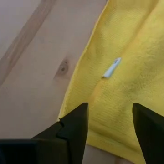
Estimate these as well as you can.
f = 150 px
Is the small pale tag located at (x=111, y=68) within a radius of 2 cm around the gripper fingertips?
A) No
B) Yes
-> A
